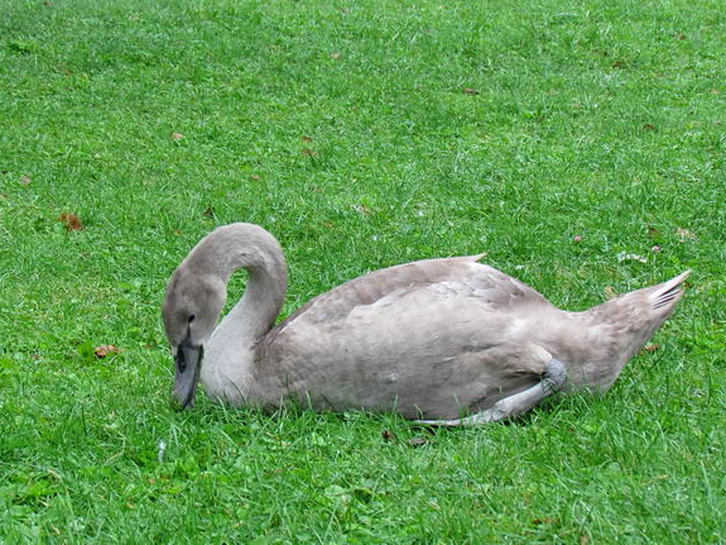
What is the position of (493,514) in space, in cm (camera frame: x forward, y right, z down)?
(356, 44, 82)

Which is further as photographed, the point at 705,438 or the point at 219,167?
the point at 219,167

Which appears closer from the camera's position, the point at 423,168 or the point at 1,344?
the point at 1,344

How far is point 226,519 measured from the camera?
3685 mm

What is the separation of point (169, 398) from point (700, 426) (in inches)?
91.7

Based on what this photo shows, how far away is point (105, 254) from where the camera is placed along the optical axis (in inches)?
280

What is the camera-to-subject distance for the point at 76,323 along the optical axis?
612 cm

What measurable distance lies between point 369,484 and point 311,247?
3.50 metres

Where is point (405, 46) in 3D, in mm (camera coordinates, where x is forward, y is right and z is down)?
(12206, 504, -2651)

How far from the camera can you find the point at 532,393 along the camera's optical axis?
4.57 meters

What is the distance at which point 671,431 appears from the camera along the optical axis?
4.16 m

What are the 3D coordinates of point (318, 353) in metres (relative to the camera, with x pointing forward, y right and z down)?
(4.63, -0.20, 0.36)

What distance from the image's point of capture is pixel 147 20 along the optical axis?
12867 mm

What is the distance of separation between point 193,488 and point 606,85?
27.3 ft

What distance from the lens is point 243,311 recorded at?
4972 mm

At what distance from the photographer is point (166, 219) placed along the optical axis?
7634mm

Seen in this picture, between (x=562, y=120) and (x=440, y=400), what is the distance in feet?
19.5

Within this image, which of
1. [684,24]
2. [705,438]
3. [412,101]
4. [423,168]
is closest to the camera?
[705,438]

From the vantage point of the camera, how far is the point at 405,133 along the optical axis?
384 inches

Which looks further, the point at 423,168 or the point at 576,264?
the point at 423,168

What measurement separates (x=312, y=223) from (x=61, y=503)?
159 inches

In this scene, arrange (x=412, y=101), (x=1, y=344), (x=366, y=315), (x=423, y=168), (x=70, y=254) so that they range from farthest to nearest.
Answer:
(x=412, y=101) > (x=423, y=168) > (x=70, y=254) > (x=1, y=344) > (x=366, y=315)

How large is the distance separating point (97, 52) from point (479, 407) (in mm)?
8406
